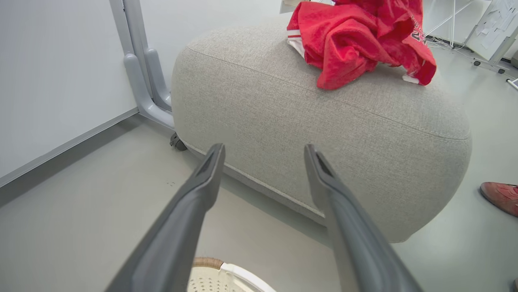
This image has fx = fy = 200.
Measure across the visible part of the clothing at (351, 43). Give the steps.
True size: about 19.9 cm
Edges: (293, 46), (425, 40)
Size in pixels = sqrt((425 - 293)^2 + (46 - 40)^2) = 132 px
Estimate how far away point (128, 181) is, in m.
0.501
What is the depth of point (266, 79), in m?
0.319
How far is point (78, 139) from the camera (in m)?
0.495
